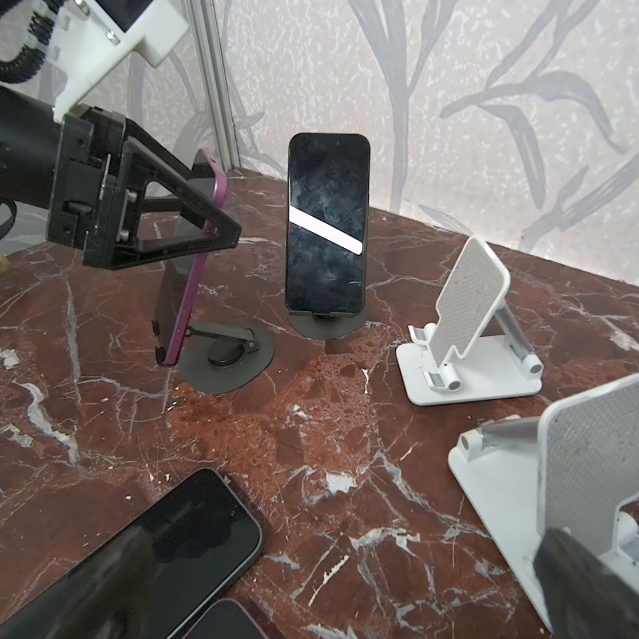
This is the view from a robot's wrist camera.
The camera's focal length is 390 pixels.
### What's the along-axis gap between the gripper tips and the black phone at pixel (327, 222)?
28.0cm or so.

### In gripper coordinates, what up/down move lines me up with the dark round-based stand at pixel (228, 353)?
The gripper should go 9.2cm down.

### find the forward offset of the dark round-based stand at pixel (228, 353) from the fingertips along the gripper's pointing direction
24.2cm forward.

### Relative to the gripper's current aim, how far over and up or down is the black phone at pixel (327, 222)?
The offset is 1.6cm left and 1.0cm up.

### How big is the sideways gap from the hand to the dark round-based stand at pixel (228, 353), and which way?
My estimate is 10.6cm left.

